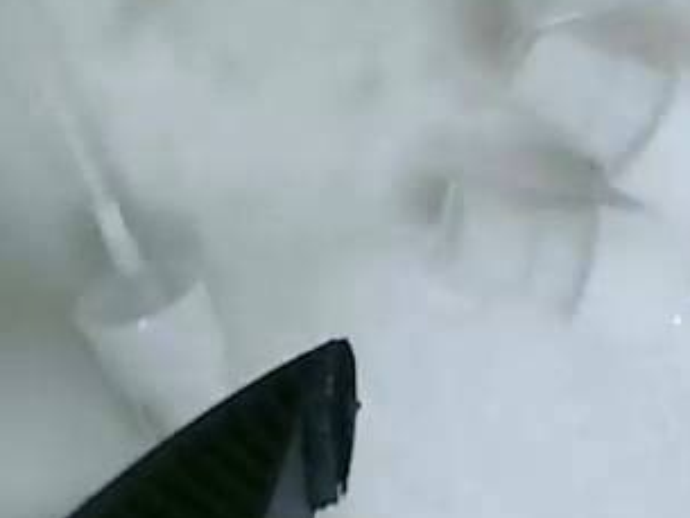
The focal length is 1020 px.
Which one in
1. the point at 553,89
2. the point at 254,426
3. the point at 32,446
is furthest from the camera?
the point at 32,446

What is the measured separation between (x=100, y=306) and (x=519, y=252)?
0.259ft

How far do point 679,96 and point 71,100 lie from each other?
102 mm

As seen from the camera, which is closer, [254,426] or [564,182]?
[254,426]

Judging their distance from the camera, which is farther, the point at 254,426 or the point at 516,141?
the point at 516,141

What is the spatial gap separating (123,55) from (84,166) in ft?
0.072

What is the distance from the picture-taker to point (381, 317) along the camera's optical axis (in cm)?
19.0

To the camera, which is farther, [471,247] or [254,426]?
[471,247]

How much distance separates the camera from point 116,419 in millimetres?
206

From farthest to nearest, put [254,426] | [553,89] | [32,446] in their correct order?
1. [32,446]
2. [553,89]
3. [254,426]

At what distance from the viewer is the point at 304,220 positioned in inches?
7.21

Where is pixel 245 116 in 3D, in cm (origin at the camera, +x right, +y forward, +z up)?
(-1.7, 17.6, 2.5)

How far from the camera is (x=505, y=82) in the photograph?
169mm

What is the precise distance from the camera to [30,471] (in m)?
0.214

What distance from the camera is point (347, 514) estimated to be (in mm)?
211

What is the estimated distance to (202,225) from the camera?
18.6 centimetres

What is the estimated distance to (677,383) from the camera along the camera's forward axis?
0.627 feet

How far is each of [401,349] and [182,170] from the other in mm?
52

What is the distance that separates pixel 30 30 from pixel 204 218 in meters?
0.043

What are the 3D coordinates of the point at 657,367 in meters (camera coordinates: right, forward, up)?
(0.059, 0.190, -0.021)

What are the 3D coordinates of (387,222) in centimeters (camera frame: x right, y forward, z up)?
(0.8, 18.2, 0.6)

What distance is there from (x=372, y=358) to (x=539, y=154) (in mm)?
51

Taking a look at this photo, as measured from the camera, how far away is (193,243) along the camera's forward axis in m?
0.187
